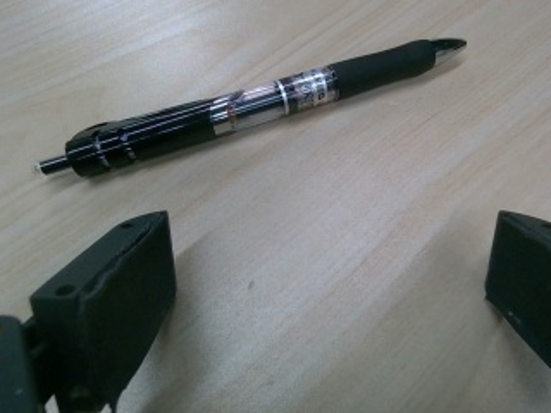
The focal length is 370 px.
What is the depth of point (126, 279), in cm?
6.8
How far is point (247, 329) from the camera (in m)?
0.098
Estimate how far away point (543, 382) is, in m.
0.092
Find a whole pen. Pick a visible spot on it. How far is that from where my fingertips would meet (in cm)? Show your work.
Where the fingertips would meet: at (328, 228), depth ~ 11.2 cm
Whole pen: at (121, 141), depth ~ 11.5 cm
Ahead = object depth - fingertip depth = 11.5 - 11.2 = 0.3 cm
Right of the fingertips ~ -6.4 cm
Down from the fingertips ~ -2.7 cm
Straight-line distance = sqrt(ahead**2 + right**2 + down**2) = sqrt(0.3**2 + (-6.4)**2 + (-2.7)**2) = 7.0 cm
